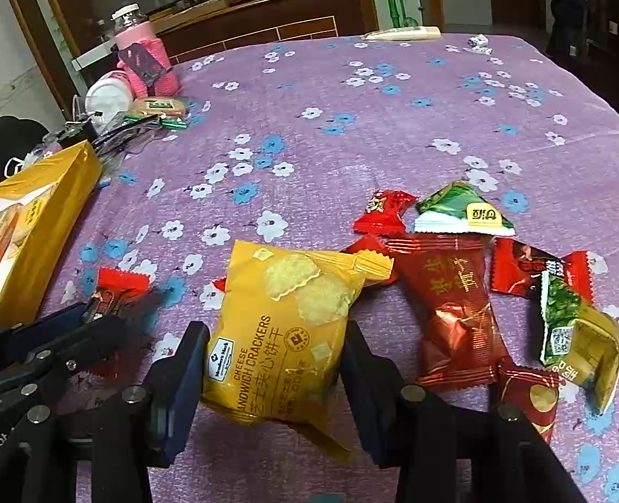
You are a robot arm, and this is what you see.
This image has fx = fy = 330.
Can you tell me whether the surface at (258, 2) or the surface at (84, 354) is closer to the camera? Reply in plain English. Comparing the surface at (258, 2) and the surface at (84, 354), the smaller distance from the camera belongs to the surface at (84, 354).
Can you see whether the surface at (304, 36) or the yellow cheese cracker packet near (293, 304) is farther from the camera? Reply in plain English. Depth comparison of the surface at (304, 36) and the yellow cheese cracker packet near (293, 304): the farther is the surface at (304, 36).
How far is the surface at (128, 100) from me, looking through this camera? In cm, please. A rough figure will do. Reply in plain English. The estimated depth of the surface at (128, 100) from the camera is 45 cm.
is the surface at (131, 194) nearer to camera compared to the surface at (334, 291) No.
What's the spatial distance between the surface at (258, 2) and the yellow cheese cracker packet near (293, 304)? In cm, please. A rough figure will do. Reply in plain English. The Euclidean distance from the surface at (258, 2) to the yellow cheese cracker packet near (293, 304) measures 118 cm.
